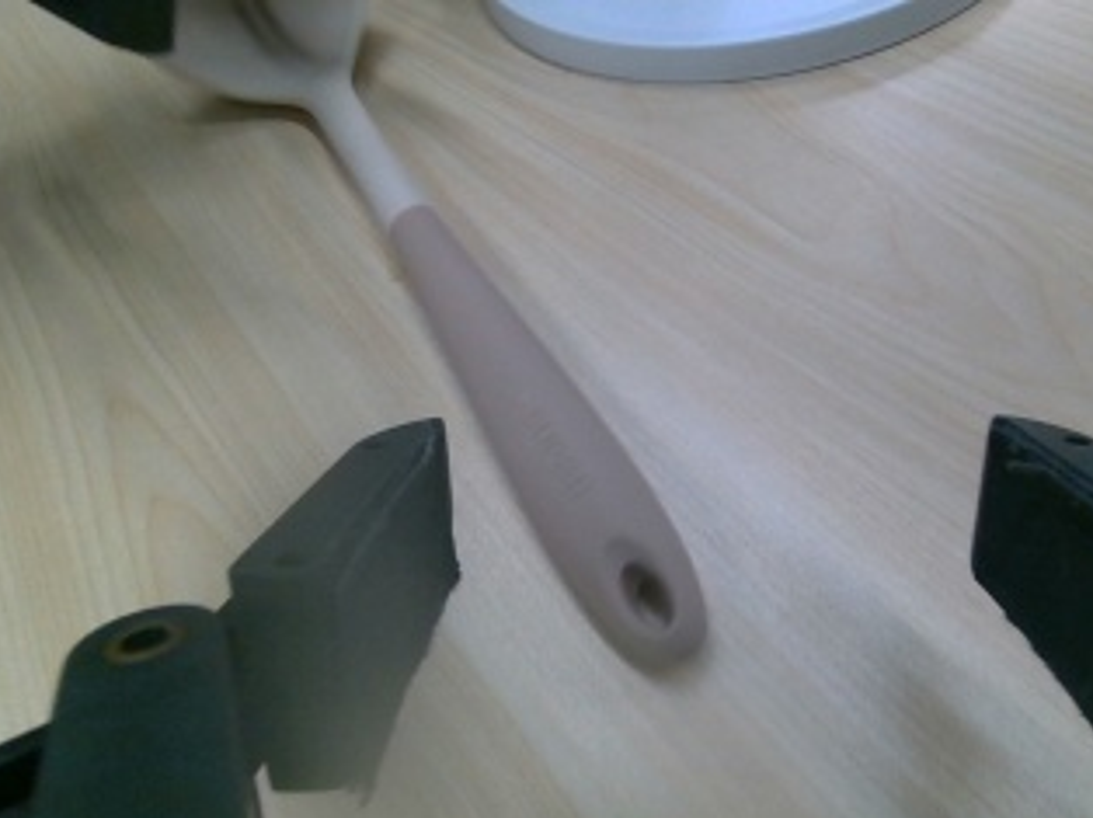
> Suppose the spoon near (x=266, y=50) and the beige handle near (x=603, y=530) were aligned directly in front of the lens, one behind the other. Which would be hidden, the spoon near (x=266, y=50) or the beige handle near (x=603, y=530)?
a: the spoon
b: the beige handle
a: the spoon
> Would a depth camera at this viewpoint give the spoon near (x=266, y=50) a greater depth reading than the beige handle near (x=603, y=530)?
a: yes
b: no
a: yes
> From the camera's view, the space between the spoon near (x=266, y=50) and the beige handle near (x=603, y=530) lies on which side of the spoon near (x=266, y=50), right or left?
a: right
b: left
a: right
